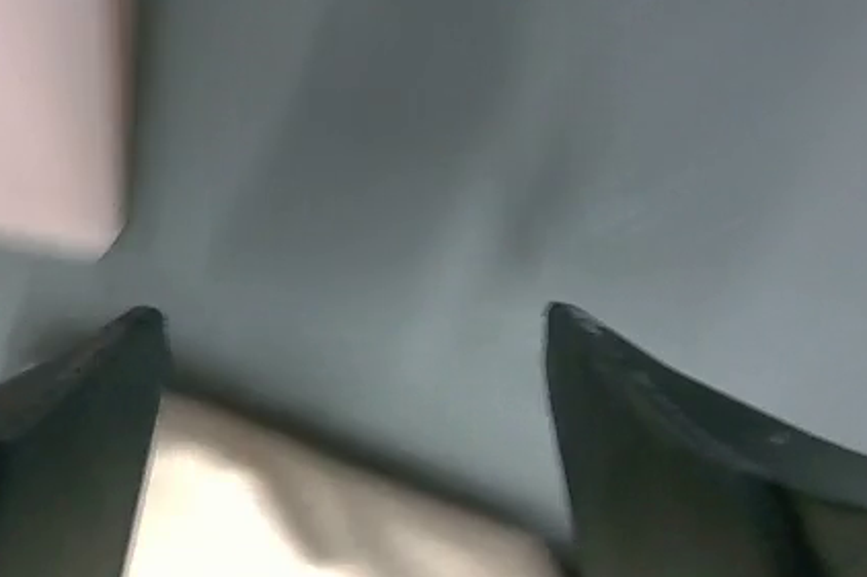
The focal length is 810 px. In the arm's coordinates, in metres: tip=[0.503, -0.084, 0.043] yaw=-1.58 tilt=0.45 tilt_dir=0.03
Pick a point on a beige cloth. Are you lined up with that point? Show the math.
Beige cloth: at (335, 569)
Spot straight below the gripper: (352, 280)
Gap right in the image ~ -0.004 m
Gap up in the image ~ -0.074 m
Image right, in the arm's axes = (cos(yaw), sin(yaw)) = (cos(-1.58), sin(-1.58)) = (-0.009, -1.000)
Image up, in the arm's axes = (-sin(yaw), cos(yaw)) = (1.000, -0.009)
Move = gap right * image right + gap up * image up = -0.004 * (-0.009, -1.000) + (-0.074) * (1.000, -0.009) = (-0.074, 0.005) m
New position = tip + move = (0.503, -0.084) + (-0.074, 0.005) = (0.429, -0.079) m
Distance to move = sqrt((-0.074)**2 + 0.005**2) = 0.074 m
Lined up (within 0.02 m)? 0.074 >= 0.02, so no
